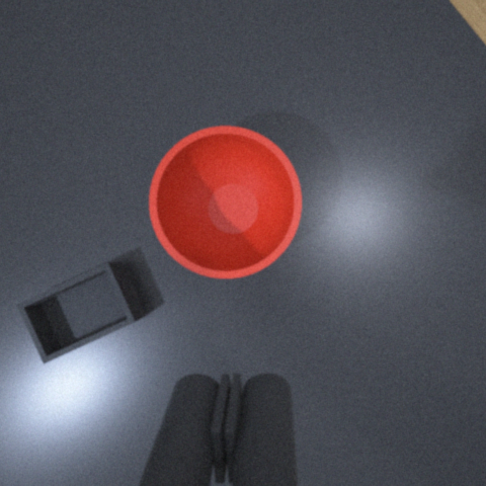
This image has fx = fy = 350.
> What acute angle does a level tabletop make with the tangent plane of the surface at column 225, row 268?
76 deg
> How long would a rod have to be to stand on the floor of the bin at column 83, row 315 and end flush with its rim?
2 cm
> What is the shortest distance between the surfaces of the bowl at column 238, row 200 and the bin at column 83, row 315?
5 cm
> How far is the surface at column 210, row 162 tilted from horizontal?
51 deg
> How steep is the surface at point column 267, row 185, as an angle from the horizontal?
44 deg
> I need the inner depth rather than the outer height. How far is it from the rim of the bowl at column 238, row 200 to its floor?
4 cm
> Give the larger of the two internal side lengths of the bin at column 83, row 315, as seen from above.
6 cm
